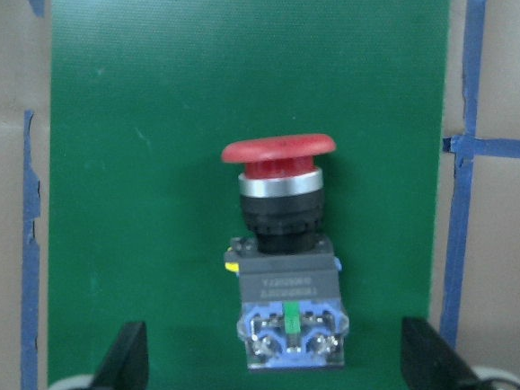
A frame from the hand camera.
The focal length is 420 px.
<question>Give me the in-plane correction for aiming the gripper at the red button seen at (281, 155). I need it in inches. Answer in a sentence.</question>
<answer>That's 0.1 inches to the right and 2.6 inches up.</answer>
